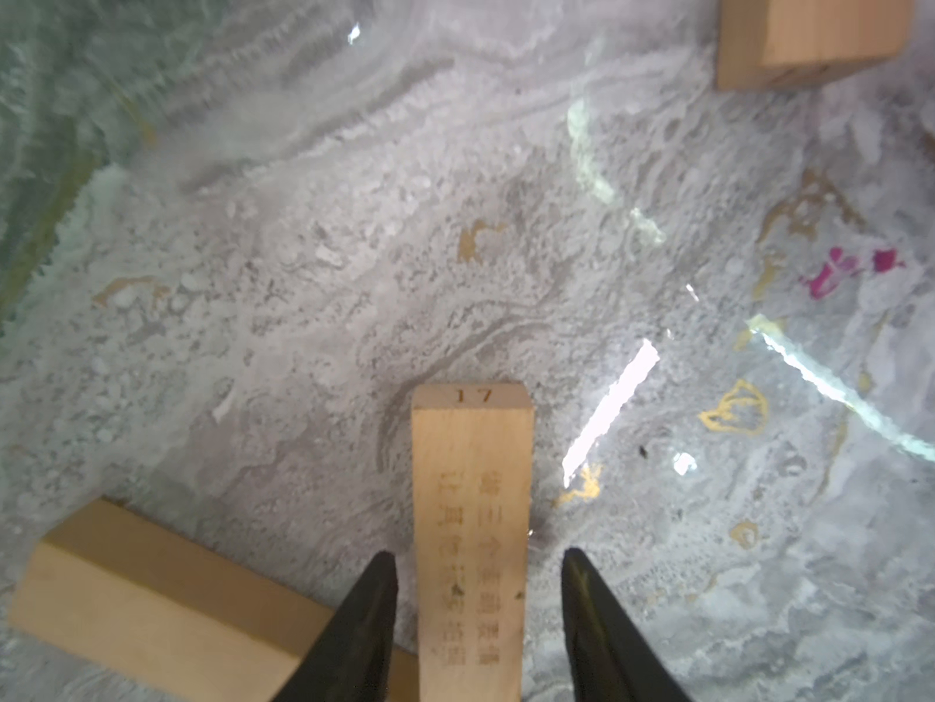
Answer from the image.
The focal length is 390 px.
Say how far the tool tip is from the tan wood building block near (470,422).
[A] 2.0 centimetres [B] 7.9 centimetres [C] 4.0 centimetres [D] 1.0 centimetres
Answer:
C
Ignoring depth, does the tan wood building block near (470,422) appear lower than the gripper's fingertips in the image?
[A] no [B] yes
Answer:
A
